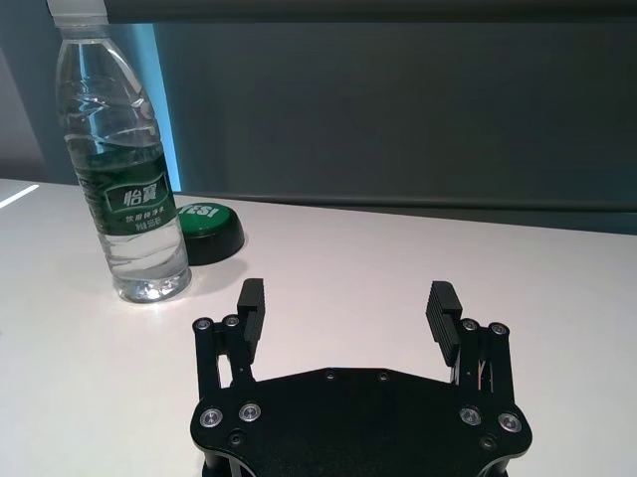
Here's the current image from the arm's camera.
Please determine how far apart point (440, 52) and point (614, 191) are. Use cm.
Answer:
55.0
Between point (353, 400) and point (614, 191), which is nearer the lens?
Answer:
point (353, 400)
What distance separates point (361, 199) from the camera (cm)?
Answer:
82.4
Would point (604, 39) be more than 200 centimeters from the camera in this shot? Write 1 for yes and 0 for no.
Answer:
0
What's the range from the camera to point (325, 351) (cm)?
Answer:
29.2
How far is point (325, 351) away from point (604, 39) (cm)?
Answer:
90.5
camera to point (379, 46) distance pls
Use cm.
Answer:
84.3
